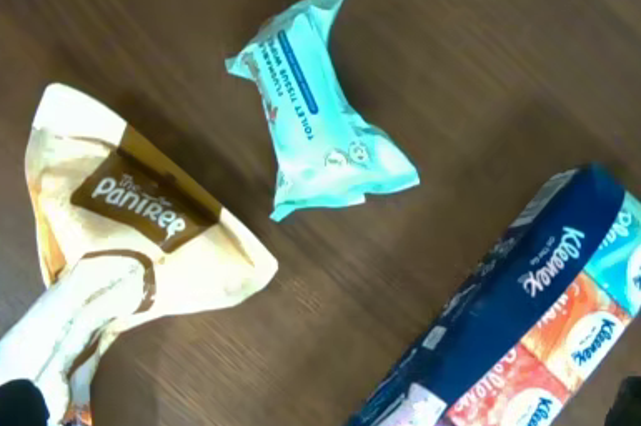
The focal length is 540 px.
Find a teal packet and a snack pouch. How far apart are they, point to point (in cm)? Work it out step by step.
Teal packet: pixel (342, 162), depth ≈ 28.5 cm
Snack pouch: pixel (150, 253), depth ≈ 27.1 cm
Offset across the image ≈ 10.7 cm
Depth offset = 28.5 − 27.1 = 1.4 cm
Distance = √(offset across the image² + depth offset²) = √(10.7² + 1.4²) = 10.8 cm
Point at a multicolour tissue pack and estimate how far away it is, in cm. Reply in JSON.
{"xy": [460, 410], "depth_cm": 26.8}
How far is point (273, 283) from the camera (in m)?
0.32
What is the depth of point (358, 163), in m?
0.29
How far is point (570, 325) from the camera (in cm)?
28.3
